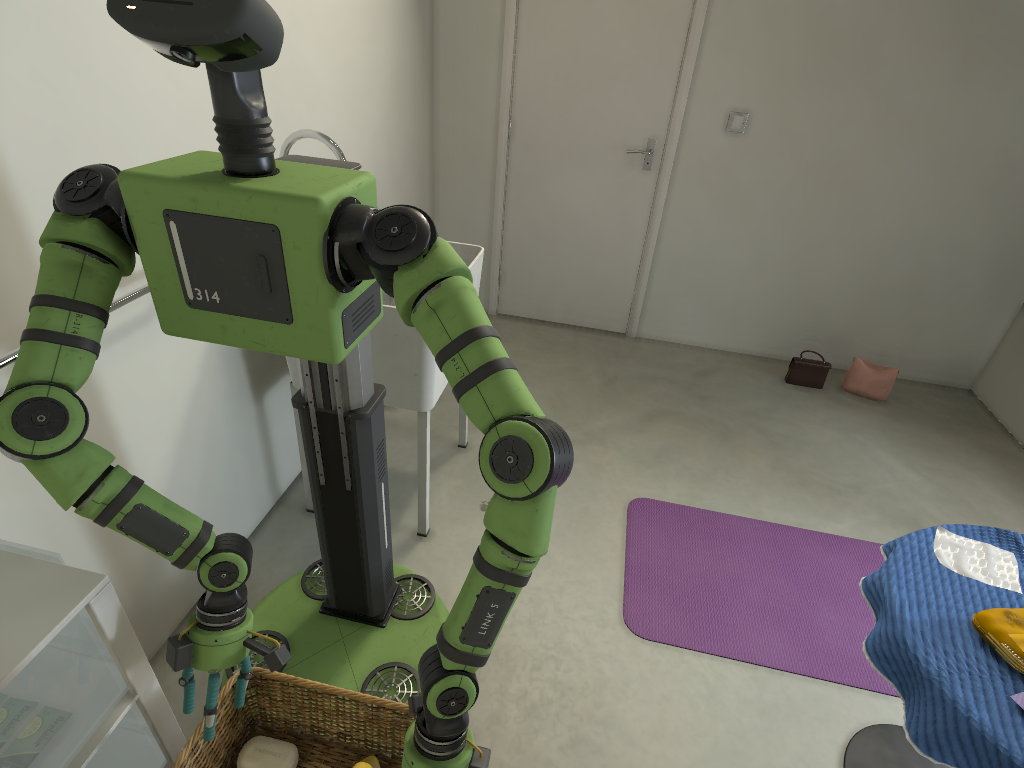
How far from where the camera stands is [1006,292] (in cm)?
281.2

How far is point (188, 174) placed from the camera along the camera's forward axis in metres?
0.69

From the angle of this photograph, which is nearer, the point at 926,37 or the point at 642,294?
the point at 926,37

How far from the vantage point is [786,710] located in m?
1.52

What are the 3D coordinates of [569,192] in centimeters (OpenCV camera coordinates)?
(30.6, -101.9, 299.0)

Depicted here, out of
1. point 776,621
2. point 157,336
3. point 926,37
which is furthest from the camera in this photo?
point 926,37

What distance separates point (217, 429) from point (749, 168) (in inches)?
102.33

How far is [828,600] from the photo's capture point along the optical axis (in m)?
1.83

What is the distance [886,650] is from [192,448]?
65.94 inches

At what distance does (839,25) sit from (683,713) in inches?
107.99

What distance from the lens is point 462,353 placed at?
640mm

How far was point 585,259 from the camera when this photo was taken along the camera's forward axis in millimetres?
3162

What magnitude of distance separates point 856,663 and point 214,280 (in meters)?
1.93

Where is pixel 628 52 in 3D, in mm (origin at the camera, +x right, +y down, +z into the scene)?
(541, -1539, 2611)

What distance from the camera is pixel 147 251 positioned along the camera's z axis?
0.73m

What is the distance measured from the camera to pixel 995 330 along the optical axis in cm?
291.5

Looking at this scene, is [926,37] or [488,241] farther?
[488,241]

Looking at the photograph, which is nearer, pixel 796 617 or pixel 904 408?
pixel 796 617

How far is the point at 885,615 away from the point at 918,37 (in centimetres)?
250.4

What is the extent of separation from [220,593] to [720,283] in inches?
114.34

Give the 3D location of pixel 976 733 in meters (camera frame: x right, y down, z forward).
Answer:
(0.743, 0.559, 0.899)

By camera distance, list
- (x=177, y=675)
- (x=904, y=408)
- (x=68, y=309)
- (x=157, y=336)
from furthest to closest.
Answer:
(x=904, y=408) > (x=177, y=675) > (x=157, y=336) > (x=68, y=309)

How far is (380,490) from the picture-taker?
47.21 inches
